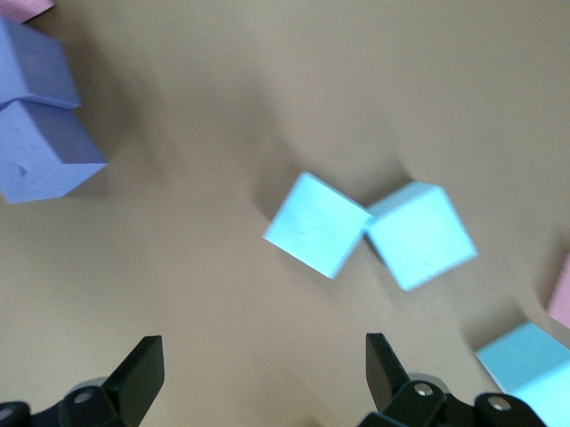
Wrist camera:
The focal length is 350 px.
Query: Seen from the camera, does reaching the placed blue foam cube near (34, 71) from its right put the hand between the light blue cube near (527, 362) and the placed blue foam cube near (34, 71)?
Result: Yes.
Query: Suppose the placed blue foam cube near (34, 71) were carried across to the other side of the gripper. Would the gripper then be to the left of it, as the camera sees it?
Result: Yes.
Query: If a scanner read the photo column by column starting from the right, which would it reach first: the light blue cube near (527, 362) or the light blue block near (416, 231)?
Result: The light blue cube.
